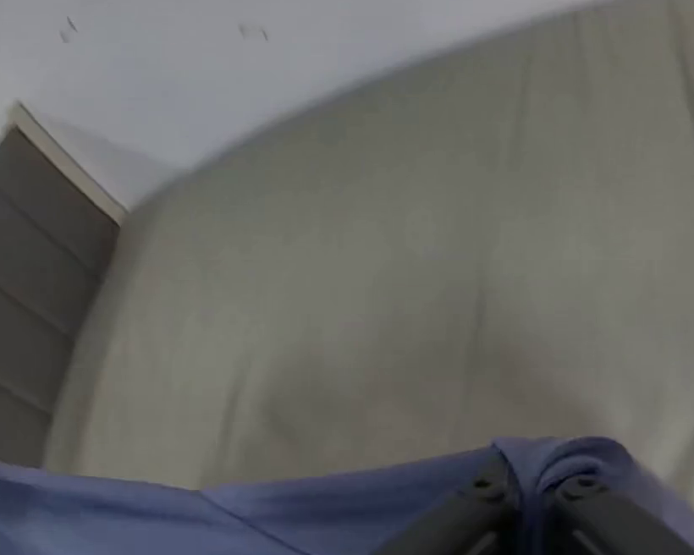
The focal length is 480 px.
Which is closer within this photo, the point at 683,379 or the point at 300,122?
the point at 683,379

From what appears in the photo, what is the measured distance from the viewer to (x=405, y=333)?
0.452 m

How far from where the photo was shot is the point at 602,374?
1.049 feet

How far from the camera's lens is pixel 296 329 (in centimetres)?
54.5

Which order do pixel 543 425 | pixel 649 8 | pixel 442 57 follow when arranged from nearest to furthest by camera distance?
pixel 543 425
pixel 649 8
pixel 442 57

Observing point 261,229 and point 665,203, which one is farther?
point 261,229

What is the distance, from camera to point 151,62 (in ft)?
2.727

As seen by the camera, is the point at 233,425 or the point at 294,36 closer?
the point at 233,425

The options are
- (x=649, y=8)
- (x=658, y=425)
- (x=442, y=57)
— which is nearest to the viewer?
(x=658, y=425)

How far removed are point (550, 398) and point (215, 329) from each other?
1.480 feet

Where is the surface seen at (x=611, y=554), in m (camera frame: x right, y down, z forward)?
(0.038, 0.046, 0.061)

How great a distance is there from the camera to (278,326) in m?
0.567

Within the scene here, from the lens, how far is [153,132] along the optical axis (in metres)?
0.965

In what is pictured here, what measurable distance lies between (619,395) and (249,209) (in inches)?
24.08

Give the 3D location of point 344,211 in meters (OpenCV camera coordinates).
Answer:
(-0.005, -0.083, 0.613)

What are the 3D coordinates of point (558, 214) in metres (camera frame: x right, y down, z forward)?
(0.196, -0.060, 0.419)

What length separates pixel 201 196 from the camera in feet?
2.980

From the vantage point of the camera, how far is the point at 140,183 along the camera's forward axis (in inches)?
42.97

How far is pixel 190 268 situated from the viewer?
778 millimetres

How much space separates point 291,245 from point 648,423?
0.476 meters

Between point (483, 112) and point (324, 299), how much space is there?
302 millimetres

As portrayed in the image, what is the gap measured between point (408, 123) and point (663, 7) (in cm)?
41.0

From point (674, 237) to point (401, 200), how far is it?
313mm
